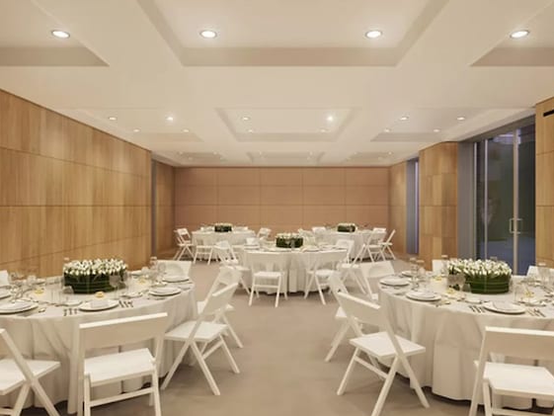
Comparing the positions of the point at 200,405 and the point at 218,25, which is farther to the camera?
the point at 218,25

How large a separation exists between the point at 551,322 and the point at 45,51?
17.4 feet

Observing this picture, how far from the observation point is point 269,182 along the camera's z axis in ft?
45.9

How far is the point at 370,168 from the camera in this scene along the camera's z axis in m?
14.1

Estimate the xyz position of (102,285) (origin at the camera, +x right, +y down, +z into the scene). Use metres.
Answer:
(-1.55, 0.68, 3.46)

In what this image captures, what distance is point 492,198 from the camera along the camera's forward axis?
27.2 feet

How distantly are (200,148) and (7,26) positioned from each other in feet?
21.5

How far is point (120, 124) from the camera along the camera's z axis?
788 centimetres

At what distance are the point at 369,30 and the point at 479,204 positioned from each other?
6415 millimetres

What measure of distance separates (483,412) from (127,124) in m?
7.60

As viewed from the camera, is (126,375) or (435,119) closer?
(126,375)

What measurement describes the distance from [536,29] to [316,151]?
7366 mm

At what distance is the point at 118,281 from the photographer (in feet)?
11.6

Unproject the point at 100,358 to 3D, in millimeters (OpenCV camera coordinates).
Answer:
(-1224, 1040, 2706)

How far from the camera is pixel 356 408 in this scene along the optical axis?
2.93m

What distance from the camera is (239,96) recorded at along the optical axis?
524 centimetres

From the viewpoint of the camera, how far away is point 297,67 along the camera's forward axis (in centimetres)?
419

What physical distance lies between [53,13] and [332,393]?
12.2ft

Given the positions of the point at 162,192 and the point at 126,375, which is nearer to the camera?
the point at 126,375

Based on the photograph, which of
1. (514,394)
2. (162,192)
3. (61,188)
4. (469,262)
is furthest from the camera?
(162,192)

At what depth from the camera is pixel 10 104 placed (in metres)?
5.21

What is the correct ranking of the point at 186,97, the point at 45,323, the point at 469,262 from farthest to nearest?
the point at 186,97 → the point at 469,262 → the point at 45,323

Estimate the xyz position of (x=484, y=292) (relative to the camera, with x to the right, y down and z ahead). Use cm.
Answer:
(182, 74, 335)
